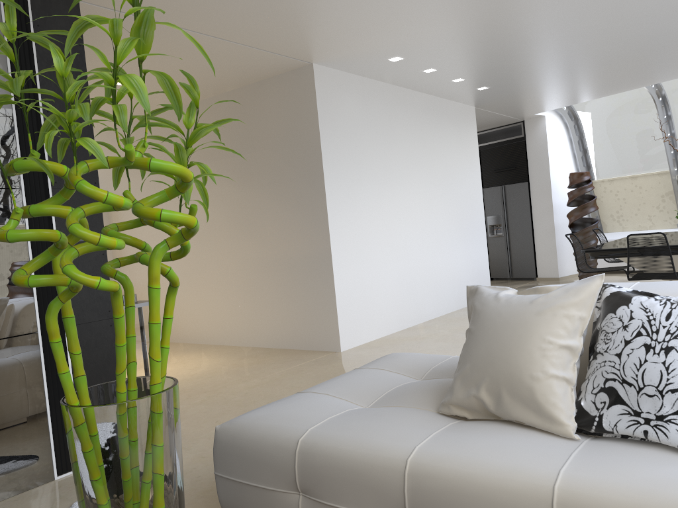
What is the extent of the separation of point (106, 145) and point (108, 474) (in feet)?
2.13

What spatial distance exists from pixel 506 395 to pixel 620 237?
9.60 meters

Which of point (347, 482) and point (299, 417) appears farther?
point (299, 417)

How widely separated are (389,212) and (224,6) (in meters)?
3.19

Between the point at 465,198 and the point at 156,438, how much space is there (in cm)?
777

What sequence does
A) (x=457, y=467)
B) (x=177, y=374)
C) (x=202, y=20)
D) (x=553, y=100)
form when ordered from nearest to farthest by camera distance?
(x=457, y=467)
(x=202, y=20)
(x=177, y=374)
(x=553, y=100)

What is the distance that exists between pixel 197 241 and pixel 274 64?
8.03 ft

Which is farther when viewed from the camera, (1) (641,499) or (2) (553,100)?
(2) (553,100)

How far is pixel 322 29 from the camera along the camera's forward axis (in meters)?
4.90

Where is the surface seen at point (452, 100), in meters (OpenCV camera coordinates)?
(1.60, -2.16, 8.26)

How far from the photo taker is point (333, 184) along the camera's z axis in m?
5.98

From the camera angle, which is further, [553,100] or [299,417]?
[553,100]

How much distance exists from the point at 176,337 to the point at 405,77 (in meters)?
4.28

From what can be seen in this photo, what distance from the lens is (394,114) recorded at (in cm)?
700

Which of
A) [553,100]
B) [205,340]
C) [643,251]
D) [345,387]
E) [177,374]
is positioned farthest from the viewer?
[553,100]

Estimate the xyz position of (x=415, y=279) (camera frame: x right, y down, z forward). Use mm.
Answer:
(933, 311, 7167)

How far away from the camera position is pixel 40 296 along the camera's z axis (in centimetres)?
319

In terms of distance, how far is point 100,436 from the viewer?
97cm

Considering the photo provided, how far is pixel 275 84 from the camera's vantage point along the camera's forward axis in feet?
20.2

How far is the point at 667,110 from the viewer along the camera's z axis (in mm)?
9558

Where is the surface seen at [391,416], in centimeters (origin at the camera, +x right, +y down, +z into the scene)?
(20, 61, 219)

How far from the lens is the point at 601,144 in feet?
34.7

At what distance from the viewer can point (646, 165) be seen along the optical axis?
10.1 meters
